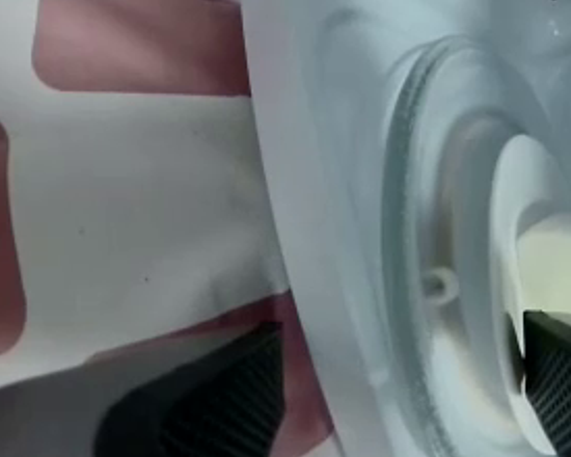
From where this photo was taken, how far away is pixel <127, 44>? Tell me briefly. -> The camera is separated from pixel <127, 44> by 100 millimeters.
Give me the direct distance from pixel <181, 160> to pixel <246, 212>. Tell me briefly. -> The distance separating pixel <181, 160> and pixel <246, 212> is roughly 28 millimeters.
Estimate depth: pixel <192, 291>. Tell me briefly. -> The photo places pixel <192, 291> at a depth of 106 millimeters.
